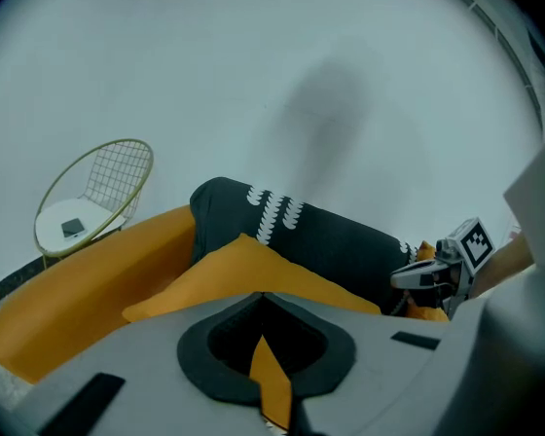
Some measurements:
the surface at (x=274, y=280) to the surface at (x=328, y=120) straight line	494 mm
the surface at (x=274, y=280) depth (from camera)	284 mm
the surface at (x=157, y=193) camera depth	517 mm
